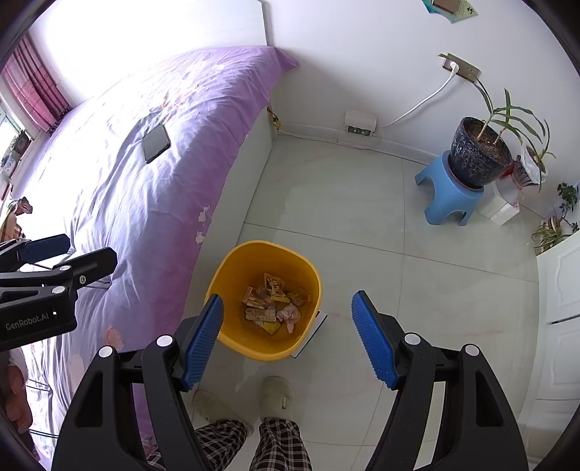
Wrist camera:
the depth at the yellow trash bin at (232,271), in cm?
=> It's about 48.3 cm away.
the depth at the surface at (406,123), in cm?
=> It's about 80.2 cm away.
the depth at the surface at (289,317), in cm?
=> It's about 56.4 cm away.
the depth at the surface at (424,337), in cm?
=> It's about 66.5 cm away.
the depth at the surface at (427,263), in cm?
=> It's about 77.4 cm away.
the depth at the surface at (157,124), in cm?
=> It's about 50.5 cm away.
